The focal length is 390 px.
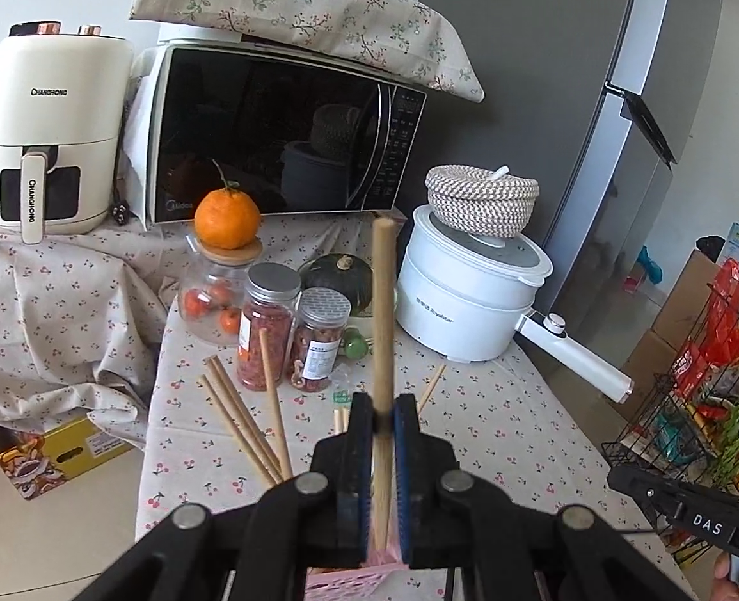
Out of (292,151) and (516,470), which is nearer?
(516,470)

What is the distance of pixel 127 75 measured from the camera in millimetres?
429

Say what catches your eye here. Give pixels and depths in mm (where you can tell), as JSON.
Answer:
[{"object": "air fryer", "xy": [51, 128]}, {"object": "microwave", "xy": [285, 148], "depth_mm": 546}, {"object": "pink holder", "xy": [343, 581]}, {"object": "wooden chopstick", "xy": [382, 314], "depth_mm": 142}]

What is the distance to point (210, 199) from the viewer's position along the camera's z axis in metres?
0.43

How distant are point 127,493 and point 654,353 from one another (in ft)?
4.68

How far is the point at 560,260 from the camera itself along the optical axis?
0.69 m

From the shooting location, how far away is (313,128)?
0.55 metres

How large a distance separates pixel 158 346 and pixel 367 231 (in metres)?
0.47

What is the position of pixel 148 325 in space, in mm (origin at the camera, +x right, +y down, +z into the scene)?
(-350, 38, 553)

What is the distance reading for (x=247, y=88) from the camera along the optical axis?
1.483ft

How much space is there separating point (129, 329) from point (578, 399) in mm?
1220

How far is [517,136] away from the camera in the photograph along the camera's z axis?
0.70m

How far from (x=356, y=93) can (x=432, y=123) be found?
35.1 centimetres

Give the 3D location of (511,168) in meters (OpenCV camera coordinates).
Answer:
(0.285, -0.267, 0.728)

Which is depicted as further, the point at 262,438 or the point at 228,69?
the point at 228,69

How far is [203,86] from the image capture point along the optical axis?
412 millimetres

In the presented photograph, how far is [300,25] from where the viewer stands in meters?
0.42

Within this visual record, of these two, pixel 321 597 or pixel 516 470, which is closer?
pixel 321 597
